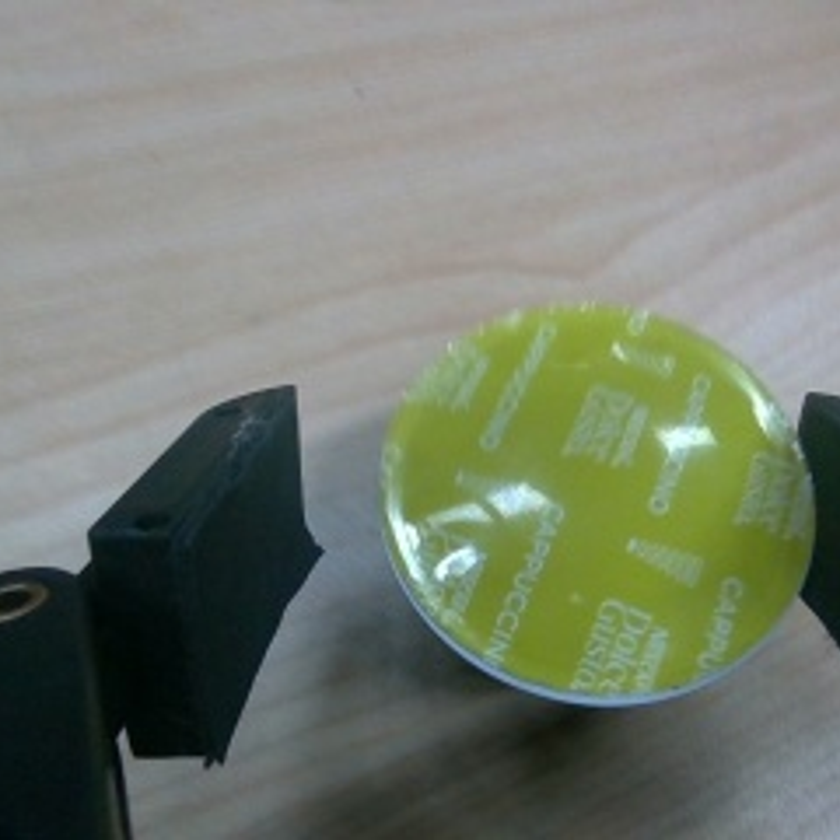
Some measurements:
the yellow-lidded coffee capsule at pixel column 603, row 512, width
Answer in a sentence.
The width across the yellow-lidded coffee capsule at pixel column 603, row 512 works out to 1.9 in.
How far off is the yellow-lidded coffee capsule at pixel column 603, row 512 from whoever took this picture? Answer in a sentence.
The depth of the yellow-lidded coffee capsule at pixel column 603, row 512 is 3.4 in.
